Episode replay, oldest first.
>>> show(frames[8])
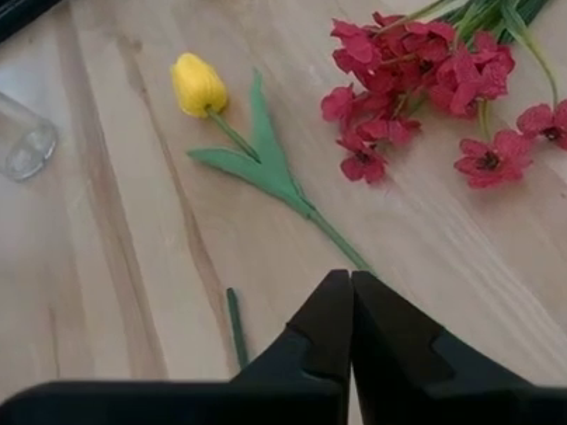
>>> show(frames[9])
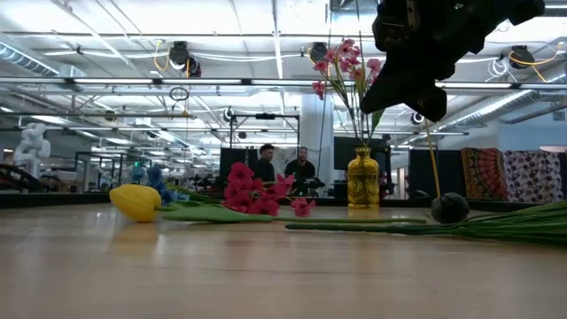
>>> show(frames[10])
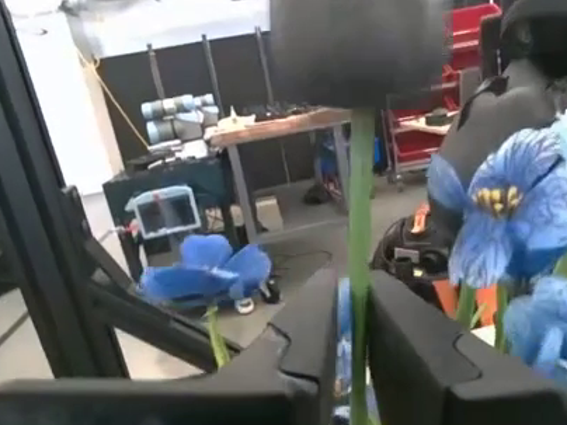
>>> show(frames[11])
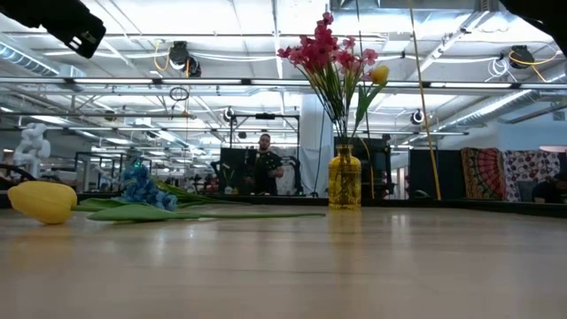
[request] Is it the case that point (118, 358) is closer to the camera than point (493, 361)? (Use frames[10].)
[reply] no
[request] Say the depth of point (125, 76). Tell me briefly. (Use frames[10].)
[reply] Approximately 414.8 cm.
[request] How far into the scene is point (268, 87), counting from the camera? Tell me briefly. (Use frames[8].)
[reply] 32.5 cm or so.
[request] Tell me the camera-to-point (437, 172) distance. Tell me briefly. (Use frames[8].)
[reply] Point (437, 172) sits about 24.8 cm away.
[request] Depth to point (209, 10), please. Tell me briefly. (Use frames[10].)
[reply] Somewhere near 430.1 cm.
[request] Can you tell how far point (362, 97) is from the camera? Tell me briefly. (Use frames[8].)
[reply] Roughly 27.7 cm from the viewpoint.
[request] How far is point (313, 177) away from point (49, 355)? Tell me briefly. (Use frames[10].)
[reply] Around 332.4 cm, point to point.
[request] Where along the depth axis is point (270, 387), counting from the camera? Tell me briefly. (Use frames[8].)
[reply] 3.5 cm.
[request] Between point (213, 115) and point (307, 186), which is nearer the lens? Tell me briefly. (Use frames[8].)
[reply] Point (307, 186) is closest.
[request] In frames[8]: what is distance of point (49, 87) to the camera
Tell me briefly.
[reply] I'd say 43.6 cm.
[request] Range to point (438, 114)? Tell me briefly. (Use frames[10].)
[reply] I'd say 287.6 cm.
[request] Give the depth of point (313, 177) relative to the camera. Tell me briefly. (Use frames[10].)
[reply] 358.3 cm.
